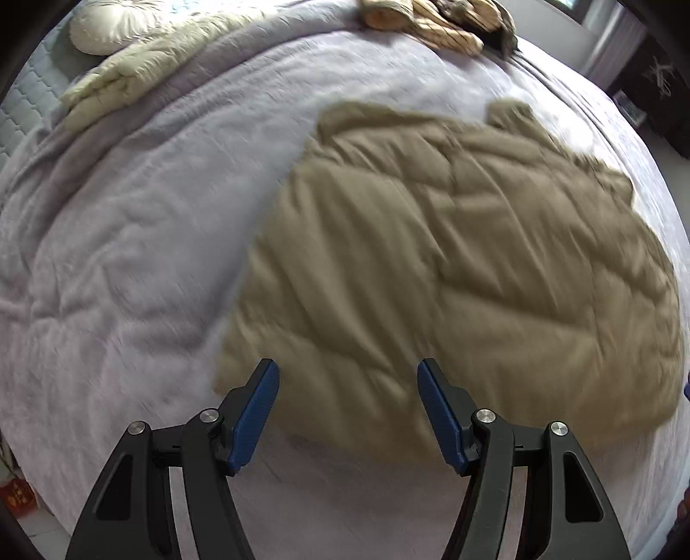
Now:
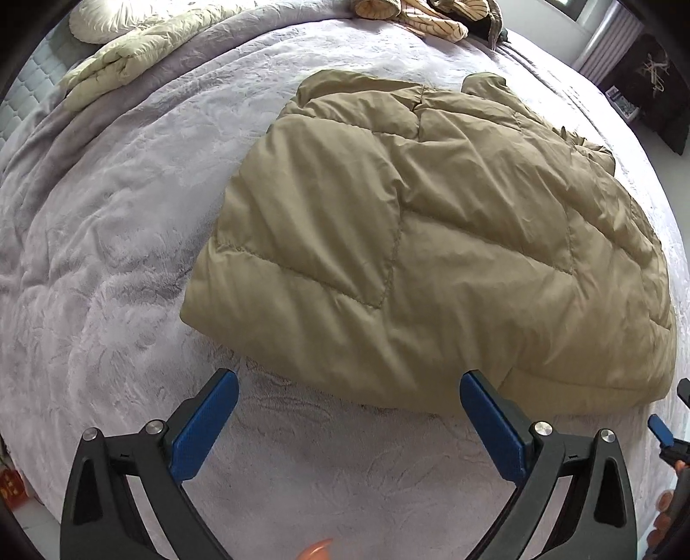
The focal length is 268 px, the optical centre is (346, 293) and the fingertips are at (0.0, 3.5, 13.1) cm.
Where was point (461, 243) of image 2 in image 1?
[496, 320]
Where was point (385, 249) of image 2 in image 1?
[422, 328]
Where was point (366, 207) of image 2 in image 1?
[403, 282]
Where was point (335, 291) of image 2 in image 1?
[373, 371]
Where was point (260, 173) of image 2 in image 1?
[286, 236]
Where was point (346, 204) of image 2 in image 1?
[381, 277]
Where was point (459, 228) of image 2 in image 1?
[493, 302]
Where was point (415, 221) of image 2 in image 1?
[453, 298]
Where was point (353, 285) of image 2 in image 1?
[390, 364]
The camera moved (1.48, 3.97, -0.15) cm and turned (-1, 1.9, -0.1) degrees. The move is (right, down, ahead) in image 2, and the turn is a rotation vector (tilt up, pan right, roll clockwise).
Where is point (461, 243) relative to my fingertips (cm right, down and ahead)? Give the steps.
Match in image 1: (496, 320)
Lens distortion: too large to triangulate
Estimated depth ≈ 13.8 cm
Right of the camera ≈ 6.4 cm
Down from the camera ≈ -2.8 cm
Offset = (right, down, depth) - fingertips = (6.4, -2.8, 13.8) - (0.0, 3.5, 13.1) = (6.4, -6.3, 0.7) cm
If I closed now, would that point be between the fingertips? no
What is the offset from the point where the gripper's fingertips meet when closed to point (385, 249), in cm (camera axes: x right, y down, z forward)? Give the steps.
Match in image 1: (422, 328)
Lens distortion: small
Without the rotation = (422, 328) rotated by (1, -1.9, 0.1) degrees = (412, 323)
Shift in y = 323 - 249 = 74 px
Pixels from centre = 323 - 293 = 30 px
Depth = (focal length × move down - pixels from centre × move ahead) / shift = (268 × 3.97 - 30 × (-0.15)) / 74 = (1063.96 - (-4.5)) / 74 = 1068.46 / 74 = 14.4 cm
Right of the camera = (x - centre x) × depth / focal length = (385 - 346) × 14.4 / 268 = 2.1 cm
Down from the camera = (y - centre y) × depth / focal length = (249 - 293) × 14.4 / 268 = -2.4 cm
Offset = (right, down, depth) - fingertips = (2.1, -2.4, 14.4) - (0.0, 3.5, 13.1) = (2.1, -5.9, 1.3) cm
If I closed now, would that point be between the fingertips? no
